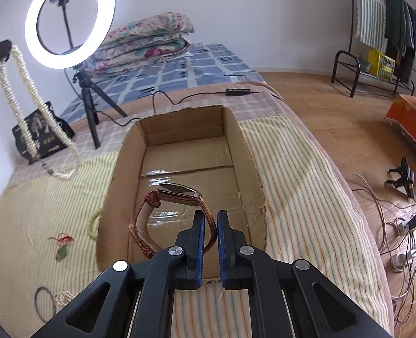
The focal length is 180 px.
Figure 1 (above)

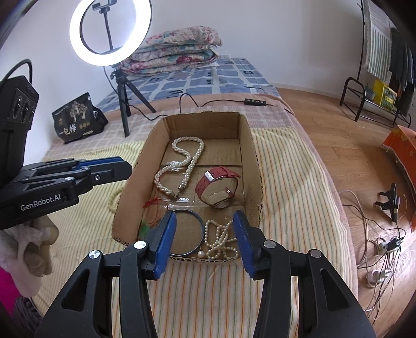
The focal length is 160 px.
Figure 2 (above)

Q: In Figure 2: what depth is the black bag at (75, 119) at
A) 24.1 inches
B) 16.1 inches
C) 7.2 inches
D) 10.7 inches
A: B) 16.1 inches
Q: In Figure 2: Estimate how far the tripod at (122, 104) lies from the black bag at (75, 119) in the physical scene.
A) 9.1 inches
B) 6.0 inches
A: A) 9.1 inches
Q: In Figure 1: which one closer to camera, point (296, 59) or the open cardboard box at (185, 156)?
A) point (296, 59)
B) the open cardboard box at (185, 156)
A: B) the open cardboard box at (185, 156)
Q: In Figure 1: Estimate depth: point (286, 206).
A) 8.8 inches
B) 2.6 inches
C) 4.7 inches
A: A) 8.8 inches
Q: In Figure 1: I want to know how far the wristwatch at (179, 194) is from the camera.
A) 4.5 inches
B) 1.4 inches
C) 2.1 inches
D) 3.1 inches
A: A) 4.5 inches
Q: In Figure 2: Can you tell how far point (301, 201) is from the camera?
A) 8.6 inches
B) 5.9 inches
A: A) 8.6 inches
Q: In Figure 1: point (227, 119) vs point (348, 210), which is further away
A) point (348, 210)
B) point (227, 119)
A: B) point (227, 119)
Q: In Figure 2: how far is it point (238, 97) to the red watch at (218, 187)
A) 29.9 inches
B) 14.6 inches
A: B) 14.6 inches
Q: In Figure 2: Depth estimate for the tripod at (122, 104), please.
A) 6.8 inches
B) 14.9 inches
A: B) 14.9 inches
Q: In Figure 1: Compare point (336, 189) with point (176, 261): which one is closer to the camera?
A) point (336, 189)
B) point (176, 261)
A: B) point (176, 261)
